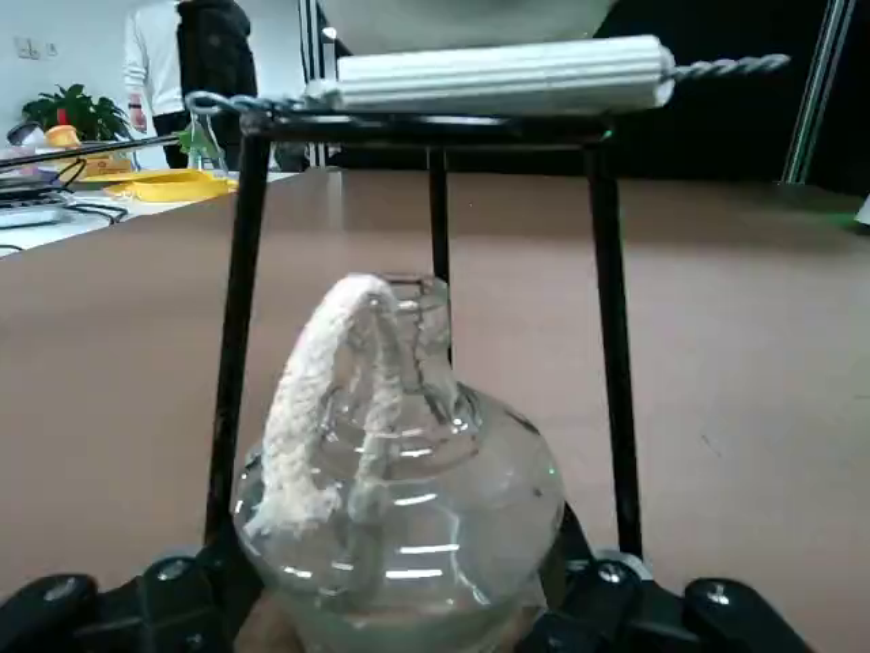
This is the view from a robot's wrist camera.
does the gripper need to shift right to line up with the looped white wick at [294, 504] no
